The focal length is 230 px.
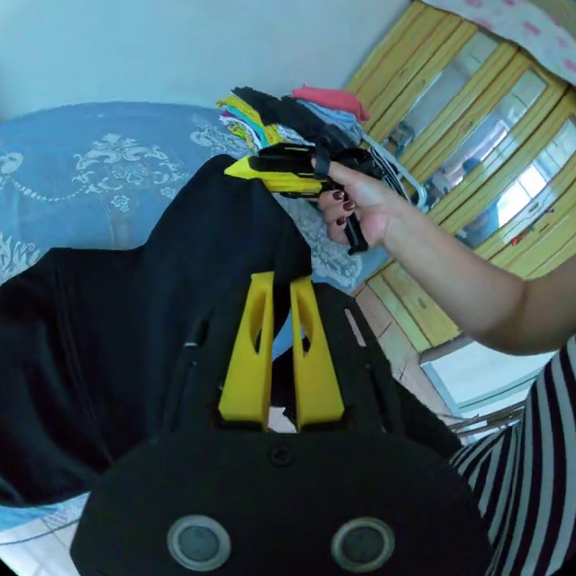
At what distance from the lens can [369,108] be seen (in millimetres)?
1335

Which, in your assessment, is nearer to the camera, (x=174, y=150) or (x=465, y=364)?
(x=174, y=150)

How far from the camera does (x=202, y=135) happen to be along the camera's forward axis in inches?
30.74

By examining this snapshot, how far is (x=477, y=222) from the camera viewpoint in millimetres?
1270

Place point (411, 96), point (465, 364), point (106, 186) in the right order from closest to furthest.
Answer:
1. point (106, 186)
2. point (411, 96)
3. point (465, 364)

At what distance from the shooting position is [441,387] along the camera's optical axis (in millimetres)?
1742

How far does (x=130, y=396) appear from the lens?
260 millimetres

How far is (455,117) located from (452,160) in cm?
32.6

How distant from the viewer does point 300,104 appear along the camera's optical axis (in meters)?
1.05

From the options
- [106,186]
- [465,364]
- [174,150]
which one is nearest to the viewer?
[106,186]

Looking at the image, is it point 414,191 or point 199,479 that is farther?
point 414,191

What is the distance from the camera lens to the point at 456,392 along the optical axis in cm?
168.0

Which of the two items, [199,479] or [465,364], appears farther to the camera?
[465,364]

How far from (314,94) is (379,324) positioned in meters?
1.72

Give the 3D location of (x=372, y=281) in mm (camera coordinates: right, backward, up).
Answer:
(736, -1917, 54)

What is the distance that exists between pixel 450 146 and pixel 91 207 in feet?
6.36

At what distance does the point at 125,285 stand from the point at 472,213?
192.6cm

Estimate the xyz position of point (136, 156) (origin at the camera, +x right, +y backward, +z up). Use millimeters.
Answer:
(-462, -535, 400)

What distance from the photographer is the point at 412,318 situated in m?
1.86

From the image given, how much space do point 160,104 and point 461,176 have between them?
1879mm

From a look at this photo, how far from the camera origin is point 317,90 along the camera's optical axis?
1014 millimetres

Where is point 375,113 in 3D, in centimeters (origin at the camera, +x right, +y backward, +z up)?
(66.3, -133.5, 129.1)

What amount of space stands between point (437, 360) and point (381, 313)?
682 mm
